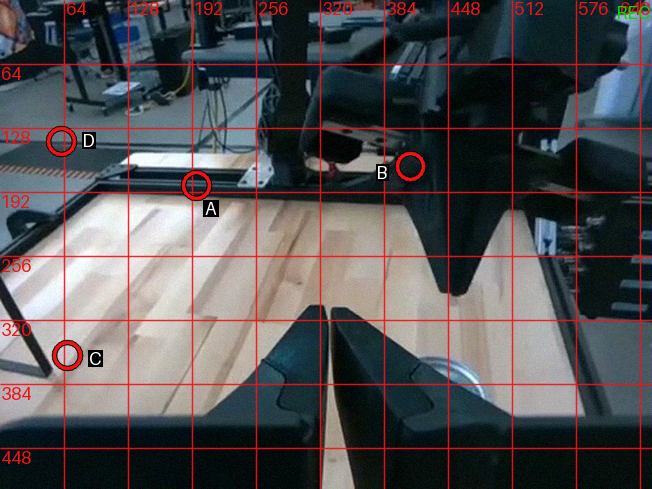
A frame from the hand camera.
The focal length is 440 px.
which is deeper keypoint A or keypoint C Keypoint A
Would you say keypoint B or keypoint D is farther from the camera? Keypoint D
